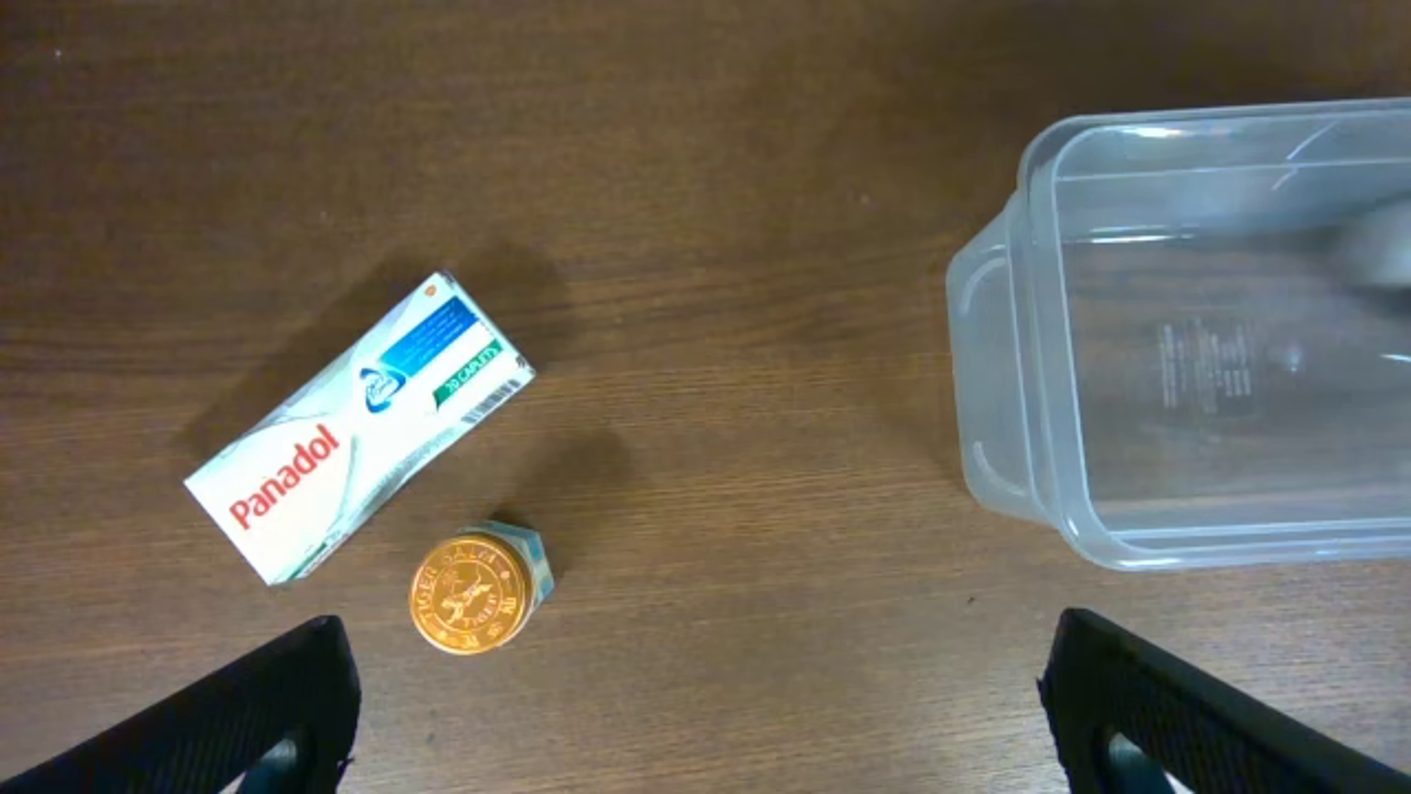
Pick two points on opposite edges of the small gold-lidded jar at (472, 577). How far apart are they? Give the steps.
True size ≈ 3.8 cm
Opposite edges: (440, 545), (521, 626)
Size in the image = √((521 − 440)² + (626 − 545)²) = 115 px
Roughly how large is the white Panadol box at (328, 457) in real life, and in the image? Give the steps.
True size ≈ 12.0 cm
Opposite edges: (232, 538), (491, 322)
Size in the image = √((491 − 232)² + (538 − 322)²) = 337 px
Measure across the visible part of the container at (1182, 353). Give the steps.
True size ≈ 13.2 cm
Opposite edges: (1174, 113), (1197, 564)
Size in the image = √((1197 − 1174)² + (564 − 113)²) = 452 px
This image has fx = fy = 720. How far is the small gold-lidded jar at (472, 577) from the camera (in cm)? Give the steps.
Distance from the camera = focal length × true size ÷ size in the image = 720 × 3.8 ÷ 115 = 23.8 cm
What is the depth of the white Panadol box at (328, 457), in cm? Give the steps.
Distance from the camera = focal length × true size ÷ size in the image = 720 × 12.0 ÷ 337 = 25.6 cm
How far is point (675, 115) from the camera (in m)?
0.309
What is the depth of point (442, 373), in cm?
25.8
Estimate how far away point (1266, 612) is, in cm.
29.7
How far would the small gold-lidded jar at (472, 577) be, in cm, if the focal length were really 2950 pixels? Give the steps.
Distance from the camera = focal length × true size ÷ size in the image = 2950 × 3.8 ÷ 115 = 97.5 cm
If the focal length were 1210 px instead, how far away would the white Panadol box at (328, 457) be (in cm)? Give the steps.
Distance from the camera = focal length × true size ÷ size in the image = 1210 × 12.0 ÷ 337 = 43.1 cm
